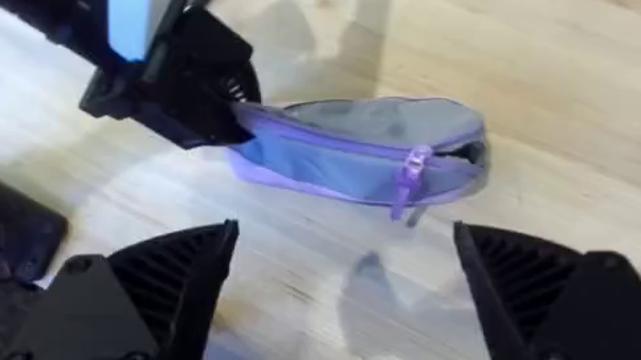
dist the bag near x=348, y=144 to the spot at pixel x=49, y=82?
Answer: About 361 millimeters.
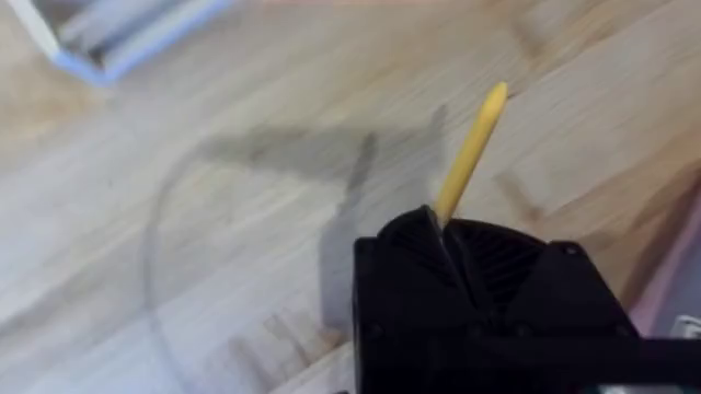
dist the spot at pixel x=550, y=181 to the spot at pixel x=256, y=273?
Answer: About 225 millimeters.
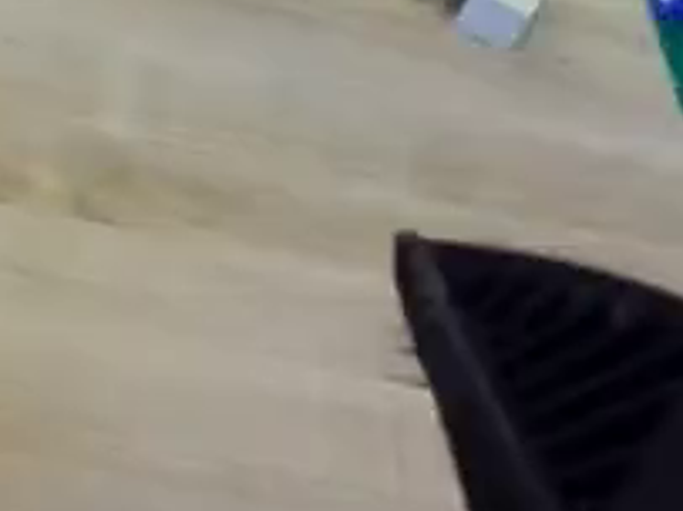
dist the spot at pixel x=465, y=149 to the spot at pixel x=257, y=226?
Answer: About 112 millimeters.
